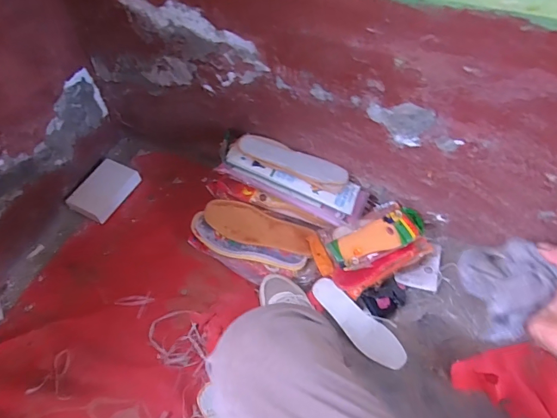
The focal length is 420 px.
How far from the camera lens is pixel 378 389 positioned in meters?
0.760

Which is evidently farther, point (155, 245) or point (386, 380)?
point (155, 245)

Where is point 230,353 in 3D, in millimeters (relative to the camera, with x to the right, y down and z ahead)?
(-41, 123, 355)

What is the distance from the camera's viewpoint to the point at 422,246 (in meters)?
0.872

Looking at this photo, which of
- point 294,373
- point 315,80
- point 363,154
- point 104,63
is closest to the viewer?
point 294,373

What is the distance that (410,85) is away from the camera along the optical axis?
0.675 meters

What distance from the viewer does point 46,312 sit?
882 millimetres

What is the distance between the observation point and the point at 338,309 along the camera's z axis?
0.831 meters

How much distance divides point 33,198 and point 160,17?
1.629 feet

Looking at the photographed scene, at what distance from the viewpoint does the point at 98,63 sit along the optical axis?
0.944 meters

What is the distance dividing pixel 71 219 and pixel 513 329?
0.954 m

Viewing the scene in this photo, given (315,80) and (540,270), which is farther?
(315,80)

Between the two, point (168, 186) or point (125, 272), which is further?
point (168, 186)

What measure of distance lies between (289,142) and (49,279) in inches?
24.23

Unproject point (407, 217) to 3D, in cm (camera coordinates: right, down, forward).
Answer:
(27.0, 1.9, 86.8)

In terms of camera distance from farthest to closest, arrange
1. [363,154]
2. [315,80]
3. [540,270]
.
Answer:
[363,154] > [315,80] > [540,270]

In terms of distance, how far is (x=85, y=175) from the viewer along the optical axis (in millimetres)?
1054

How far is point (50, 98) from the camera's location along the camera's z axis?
35.14 inches

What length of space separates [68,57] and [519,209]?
0.983 m

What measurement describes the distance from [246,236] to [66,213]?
47.6cm

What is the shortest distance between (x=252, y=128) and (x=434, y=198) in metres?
0.416

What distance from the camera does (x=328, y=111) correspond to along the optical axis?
789 mm

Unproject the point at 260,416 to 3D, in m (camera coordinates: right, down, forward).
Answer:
(-0.014, 0.161, 0.323)
